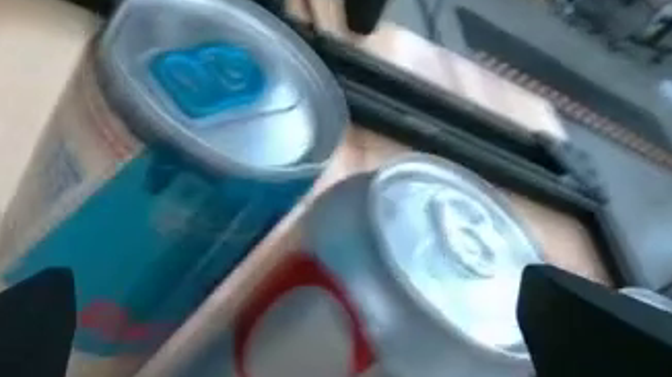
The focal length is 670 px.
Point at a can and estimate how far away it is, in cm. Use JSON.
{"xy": [198, 120], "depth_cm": 12.0}
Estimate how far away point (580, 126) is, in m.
2.936
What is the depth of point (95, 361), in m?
0.154
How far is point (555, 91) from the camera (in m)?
3.038
